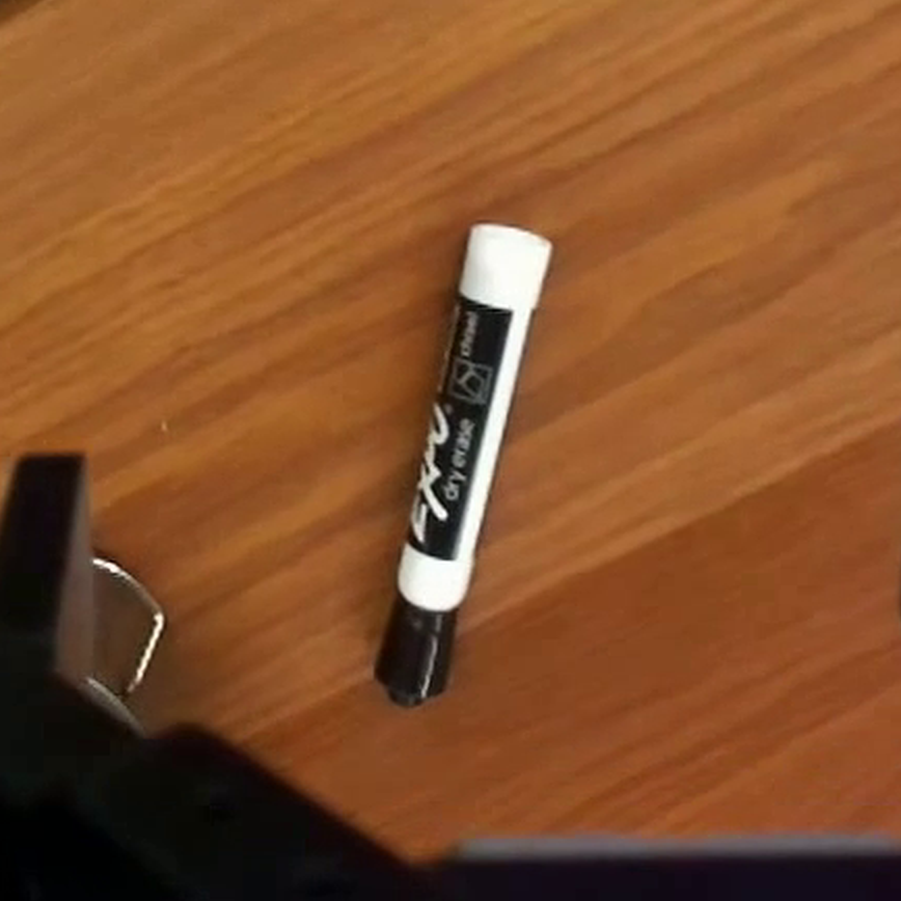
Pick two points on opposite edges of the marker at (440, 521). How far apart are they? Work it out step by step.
Physical size ≈ 12.4 cm
Edges: (396, 703), (514, 227)
Size in pixels = √((514 − 396)² + (703 − 227)²) = 490 px
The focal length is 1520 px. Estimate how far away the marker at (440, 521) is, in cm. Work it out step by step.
Depth = focal length × physical size / size in pixels = 1520 × 12.4 / 490 = 38.5 cm
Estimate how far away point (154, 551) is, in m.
0.39
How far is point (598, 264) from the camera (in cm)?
36.2
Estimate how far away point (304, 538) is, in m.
0.38
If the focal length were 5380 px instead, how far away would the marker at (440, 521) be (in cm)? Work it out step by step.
Depth = focal length × physical size / size in pixels = 5380 × 12.4 / 490 = 136.1 cm
